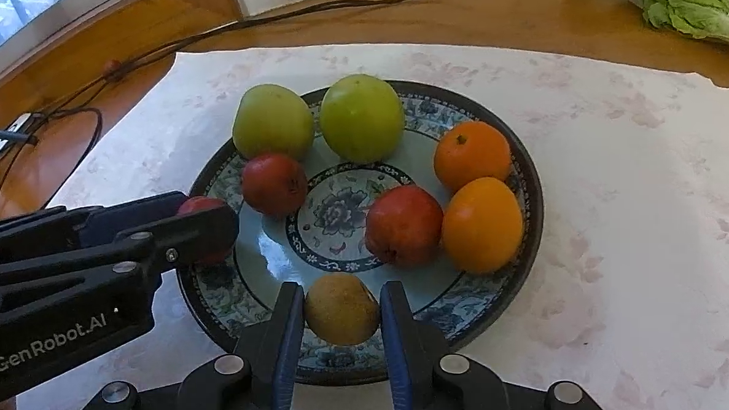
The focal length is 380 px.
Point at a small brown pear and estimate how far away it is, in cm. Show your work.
Location: (342, 307)
Endpoints: (342, 272), (342, 346)
Apparent span = 346 - 272 = 74 px
Real span: about 2.4 cm
Distance from the camera = focal length * real span / apparent span = 380 * 2.4 / 74 = 12.3 cm
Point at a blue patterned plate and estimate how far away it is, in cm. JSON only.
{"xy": [525, 177], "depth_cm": 15.8}
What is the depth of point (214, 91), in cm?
30.9
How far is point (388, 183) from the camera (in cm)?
19.1
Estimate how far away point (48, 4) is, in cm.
55.3
